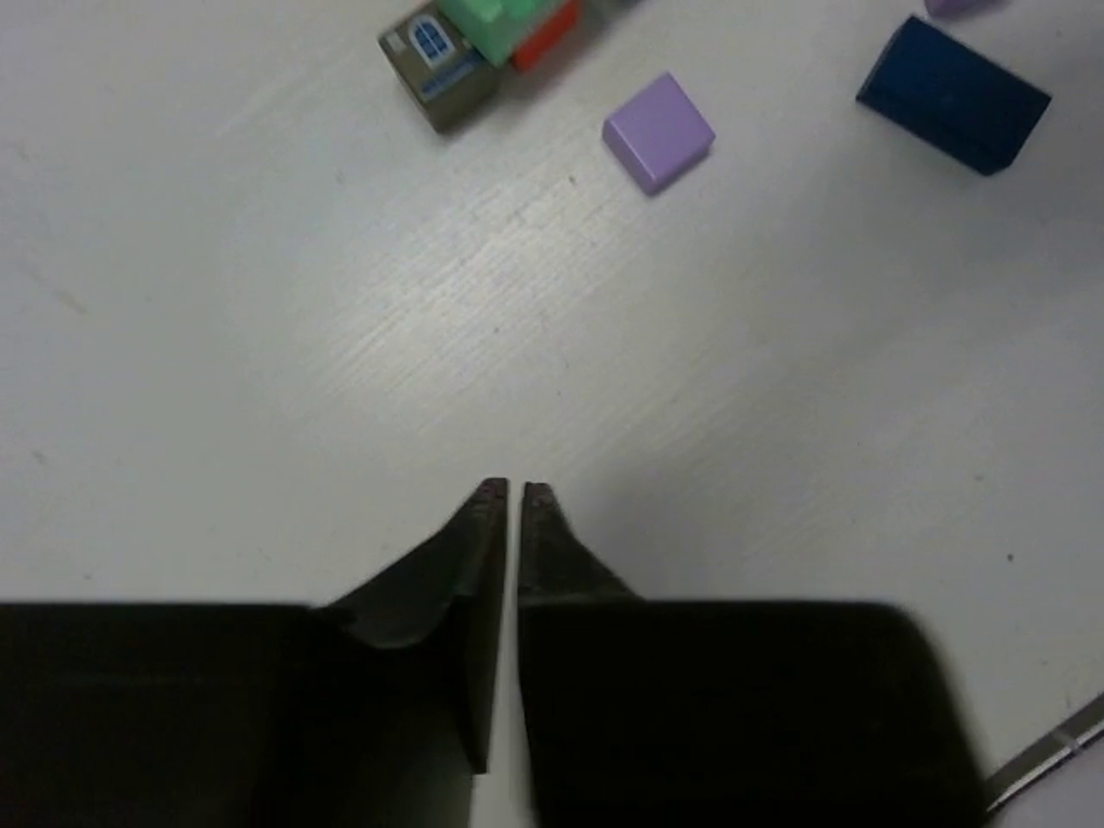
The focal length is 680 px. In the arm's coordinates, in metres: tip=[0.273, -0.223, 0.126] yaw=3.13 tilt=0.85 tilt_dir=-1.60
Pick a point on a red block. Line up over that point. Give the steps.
Red block: at (554, 30)
Where the gripper would land: (522, 452)
Gap right in the image ≈ 0.012 m
Gap up in the image ≈ 0.157 m
Image right, in the arm's axes = (cos(yaw), sin(yaw)) = (cos(3.13), sin(3.13)) = (-1.000, 0.012)
Image up, in the arm's axes = (-sin(yaw), cos(yaw)) = (-0.012, -1.000)
Move = gap right × image right + gap up × image up = 0.012 × (-1.000, 0.012) + 0.157 × (-0.012, -1.000) = (-0.014, -0.157) m
Target = tip + move = (0.273, -0.223) + (-0.014, -0.157) = (0.259, -0.380) m
Distance to move = √((-0.014)² + (-0.157)²) = 0.158 m
Lined up already (within 0.02 m)? 0.158 ≥ 0.02, so no
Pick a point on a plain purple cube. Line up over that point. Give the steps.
Plain purple cube: at (658, 133)
Where the gripper would land: (522, 452)
Gap right in the image ≈ 0.050 m
Gap up in the image ≈ 0.118 m
Image right, in the arm's axes = (cos(yaw), sin(yaw)) = (cos(3.13), sin(3.13)) = (-1.000, 0.012)
Image up, in the arm's axes = (-sin(yaw), cos(yaw)) = (-0.012, -1.000)
Move = gap right × image right + gap up × image up = 0.050 × (-1.000, 0.012) + 0.118 × (-0.012, -1.000) = (-0.051, -0.117) m
Target = tip + move = (0.273, -0.223) + (-0.051, -0.117) = (0.222, -0.340) m
Distance to move = √((-0.051)² + (-0.117)²) = 0.128 m
Lined up already (within 0.02 m)? 0.128 ≥ 0.02, so no
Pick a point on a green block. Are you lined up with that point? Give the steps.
Green block: at (495, 26)
Where the gripper would land: (522, 452)
Gap right in the image ≈ -0.008 m
Gap up in the image ≈ 0.137 m
Image right, in the arm's axes = (cos(yaw), sin(yaw)) = (cos(3.13), sin(3.13)) = (-1.000, 0.012)
Image up, in the arm's axes = (-sin(yaw), cos(yaw)) = (-0.012, -1.000)
Move = gap right × image right + gap up × image up = -0.008 × (-1.000, 0.012) + 0.137 × (-0.012, -1.000) = (0.006, -0.137) m
Target = tip + move = (0.273, -0.223) + (0.006, -0.137) = (0.279, -0.360) m
Distance to move = √(0.006² + (-0.137)²) = 0.137 m
Lined up (within 0.02 m)? 0.137 ≥ 0.02, so no
